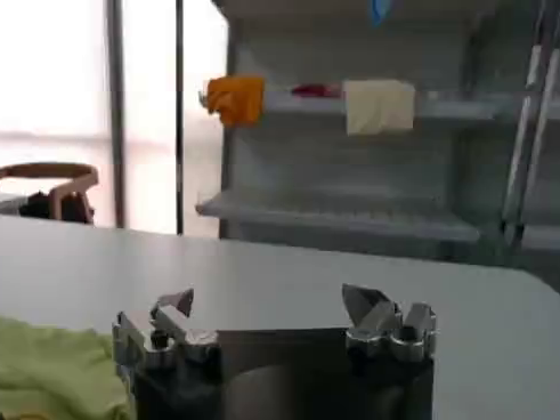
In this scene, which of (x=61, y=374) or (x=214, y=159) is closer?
(x=61, y=374)

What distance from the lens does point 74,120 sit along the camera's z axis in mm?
2009

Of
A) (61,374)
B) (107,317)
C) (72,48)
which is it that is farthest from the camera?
(72,48)

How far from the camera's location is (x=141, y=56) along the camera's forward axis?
1.851 metres

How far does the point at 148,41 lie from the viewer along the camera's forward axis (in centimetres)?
183.0

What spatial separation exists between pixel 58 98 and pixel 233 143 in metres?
1.135

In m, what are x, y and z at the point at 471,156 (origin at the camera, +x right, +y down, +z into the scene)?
(0.634, -0.175, 1.283)

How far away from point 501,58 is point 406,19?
1.170 ft

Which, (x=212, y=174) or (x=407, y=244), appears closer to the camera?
(x=407, y=244)

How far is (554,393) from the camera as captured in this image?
34.2 cm

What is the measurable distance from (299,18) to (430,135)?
648mm

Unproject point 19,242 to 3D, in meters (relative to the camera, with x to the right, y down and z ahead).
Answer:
(-0.460, 0.057, 0.641)

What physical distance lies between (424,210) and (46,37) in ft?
6.764

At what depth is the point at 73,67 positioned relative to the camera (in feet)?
6.401

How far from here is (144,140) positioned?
6.344ft

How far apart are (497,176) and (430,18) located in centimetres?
59.4

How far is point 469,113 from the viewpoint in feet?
3.683

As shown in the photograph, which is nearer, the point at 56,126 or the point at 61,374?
the point at 61,374

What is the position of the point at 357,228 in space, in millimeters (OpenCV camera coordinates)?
(240, 59, 1194)

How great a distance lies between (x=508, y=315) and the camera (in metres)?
0.485

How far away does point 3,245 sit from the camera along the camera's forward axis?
62.8 centimetres

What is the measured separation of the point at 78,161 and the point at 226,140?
1.008 meters

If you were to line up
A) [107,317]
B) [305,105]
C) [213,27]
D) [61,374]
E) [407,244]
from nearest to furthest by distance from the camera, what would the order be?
1. [61,374]
2. [107,317]
3. [305,105]
4. [407,244]
5. [213,27]
